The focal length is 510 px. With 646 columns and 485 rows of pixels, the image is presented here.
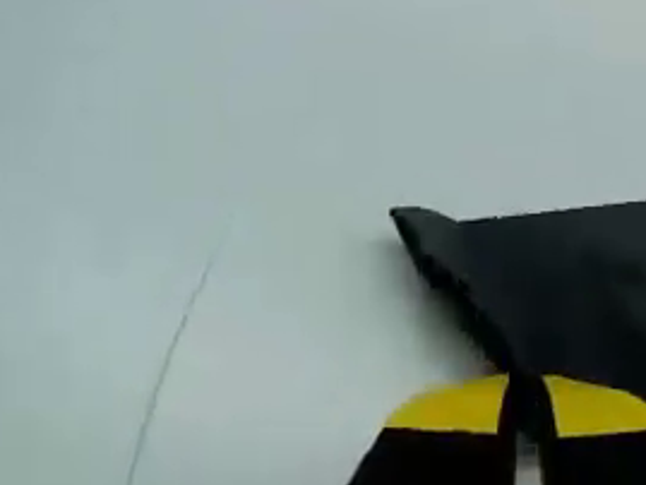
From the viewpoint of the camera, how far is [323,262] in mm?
187

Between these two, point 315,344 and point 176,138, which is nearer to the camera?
point 315,344

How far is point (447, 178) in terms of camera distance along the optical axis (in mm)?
209

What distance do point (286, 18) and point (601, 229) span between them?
235mm

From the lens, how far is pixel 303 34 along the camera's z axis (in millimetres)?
294

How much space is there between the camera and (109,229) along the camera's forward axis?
0.20 m

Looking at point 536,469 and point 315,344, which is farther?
point 315,344

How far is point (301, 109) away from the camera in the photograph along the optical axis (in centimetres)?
24.5

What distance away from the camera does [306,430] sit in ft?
0.49

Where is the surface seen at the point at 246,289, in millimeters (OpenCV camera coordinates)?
(-29, 17, 183)

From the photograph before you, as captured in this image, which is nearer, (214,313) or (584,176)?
(214,313)

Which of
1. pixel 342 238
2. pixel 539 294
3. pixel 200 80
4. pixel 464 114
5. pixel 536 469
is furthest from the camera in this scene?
pixel 200 80

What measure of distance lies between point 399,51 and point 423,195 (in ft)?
0.38

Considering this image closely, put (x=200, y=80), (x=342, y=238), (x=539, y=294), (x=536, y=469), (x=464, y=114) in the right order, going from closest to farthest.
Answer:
1. (x=536, y=469)
2. (x=539, y=294)
3. (x=342, y=238)
4. (x=464, y=114)
5. (x=200, y=80)

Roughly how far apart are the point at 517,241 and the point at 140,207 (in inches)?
6.19

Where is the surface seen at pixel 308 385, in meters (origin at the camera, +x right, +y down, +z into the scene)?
(-0.007, 0.045, 0.158)

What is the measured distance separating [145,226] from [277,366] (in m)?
0.08

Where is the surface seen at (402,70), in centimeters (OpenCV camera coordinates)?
(4.1, -9.3, 26.3)

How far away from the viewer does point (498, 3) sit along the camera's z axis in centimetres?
31.8

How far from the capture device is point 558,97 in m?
0.24

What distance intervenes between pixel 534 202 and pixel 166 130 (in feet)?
0.58

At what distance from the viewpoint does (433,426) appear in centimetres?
9.3

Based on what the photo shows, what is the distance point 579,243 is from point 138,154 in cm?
20.2
